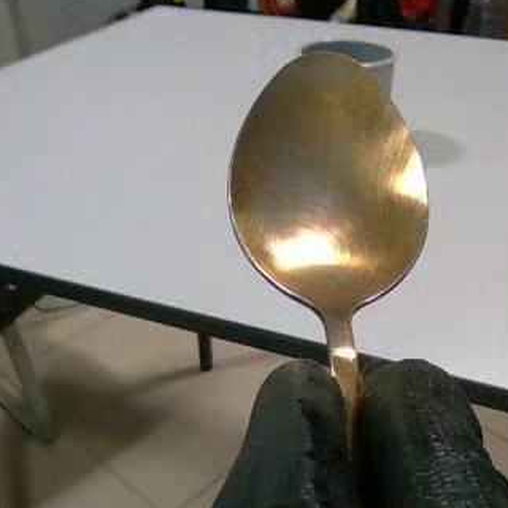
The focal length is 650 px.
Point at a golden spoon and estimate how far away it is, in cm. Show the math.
Pixel: (329, 188)
Opposite edges: (268, 280), (428, 200)
Apparent span = √((428 - 268)² + (280 - 200)²) = 179 px
Actual span ≈ 3.6 cm
Distance from the camera = focal length × actual span / apparent span = 650 × 3.6 / 179 = 13.1 cm
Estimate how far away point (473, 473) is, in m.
0.068
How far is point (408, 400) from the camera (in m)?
0.082
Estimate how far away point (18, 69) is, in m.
0.731
